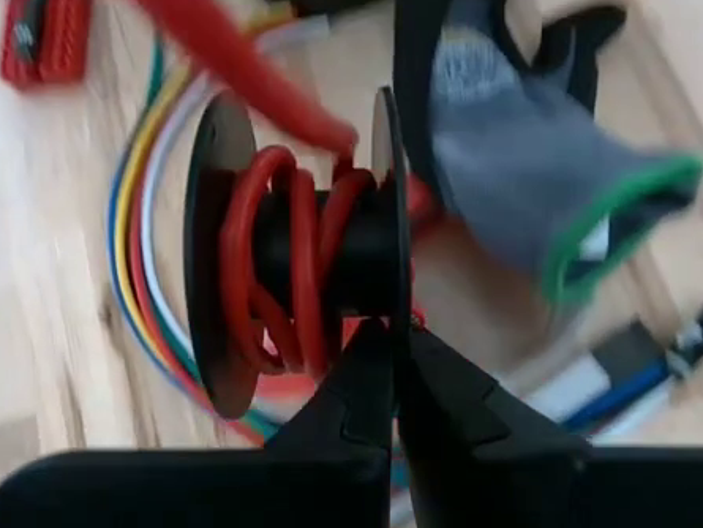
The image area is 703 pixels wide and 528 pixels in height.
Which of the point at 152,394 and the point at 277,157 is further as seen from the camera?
the point at 152,394

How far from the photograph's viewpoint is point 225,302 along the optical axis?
0.104 metres

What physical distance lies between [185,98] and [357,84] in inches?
3.64

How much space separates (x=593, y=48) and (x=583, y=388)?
5.84 inches

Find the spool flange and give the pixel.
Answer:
(386, 217)

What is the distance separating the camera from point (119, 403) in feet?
0.823

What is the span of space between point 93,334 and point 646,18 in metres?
0.318

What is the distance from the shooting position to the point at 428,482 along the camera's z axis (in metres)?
0.075

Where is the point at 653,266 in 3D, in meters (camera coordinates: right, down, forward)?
(0.133, 0.001, 0.228)

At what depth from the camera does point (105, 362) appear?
25.6 centimetres

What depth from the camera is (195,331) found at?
0.314 ft

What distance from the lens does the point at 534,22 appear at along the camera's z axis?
0.258 metres

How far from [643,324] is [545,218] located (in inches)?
3.73

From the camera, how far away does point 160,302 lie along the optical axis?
25.4 centimetres

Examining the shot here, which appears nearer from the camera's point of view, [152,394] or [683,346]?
[683,346]

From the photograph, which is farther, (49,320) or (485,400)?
(49,320)

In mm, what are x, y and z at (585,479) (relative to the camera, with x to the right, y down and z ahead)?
(17, 15, 37)

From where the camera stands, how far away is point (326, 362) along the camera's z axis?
0.108 meters
